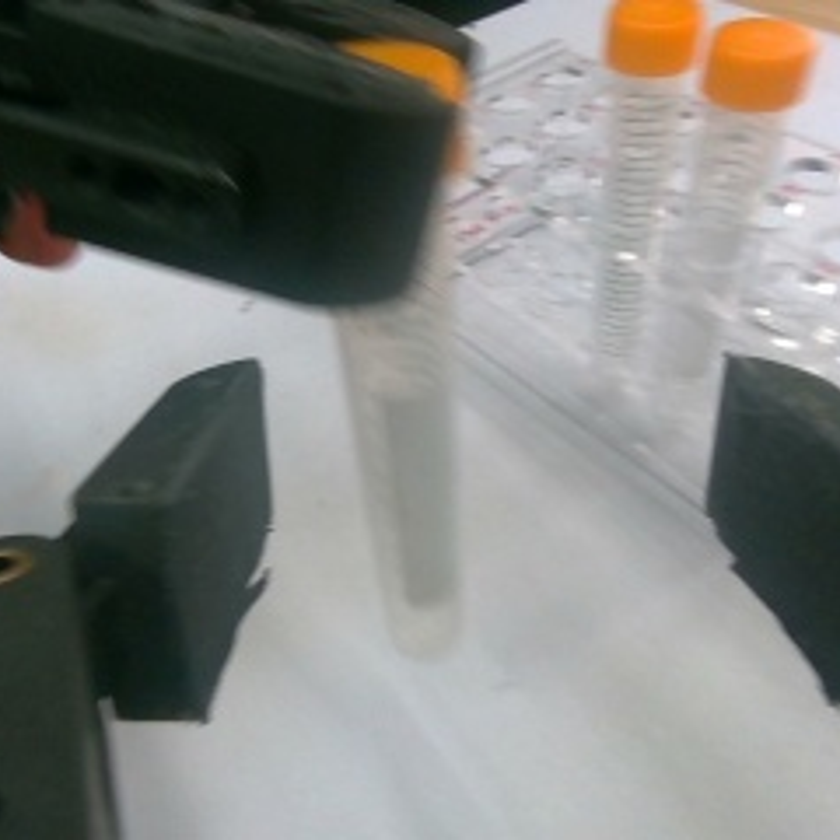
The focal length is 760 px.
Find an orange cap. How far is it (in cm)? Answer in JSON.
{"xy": [761, 61], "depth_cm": 14.6}
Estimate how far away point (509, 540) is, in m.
0.219
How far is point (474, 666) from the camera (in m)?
0.194
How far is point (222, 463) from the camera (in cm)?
8.2
